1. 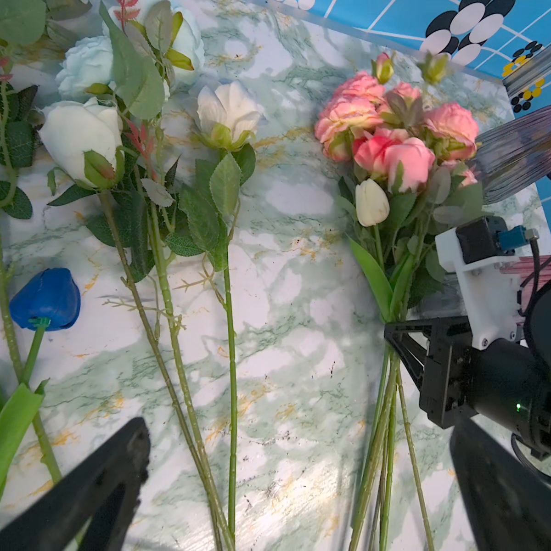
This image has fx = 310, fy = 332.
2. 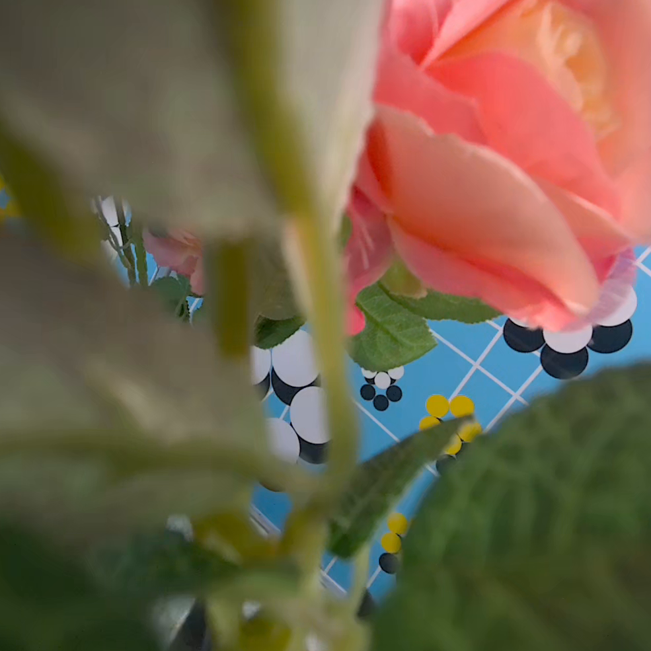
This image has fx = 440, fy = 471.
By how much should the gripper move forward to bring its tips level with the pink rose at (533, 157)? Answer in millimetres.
10 mm
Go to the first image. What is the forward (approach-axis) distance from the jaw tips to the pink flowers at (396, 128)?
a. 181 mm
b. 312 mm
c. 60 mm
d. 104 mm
b
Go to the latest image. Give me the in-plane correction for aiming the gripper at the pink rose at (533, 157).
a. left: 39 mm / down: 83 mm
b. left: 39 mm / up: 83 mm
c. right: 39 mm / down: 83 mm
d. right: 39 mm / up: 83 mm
d
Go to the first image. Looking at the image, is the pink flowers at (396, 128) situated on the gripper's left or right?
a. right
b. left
a
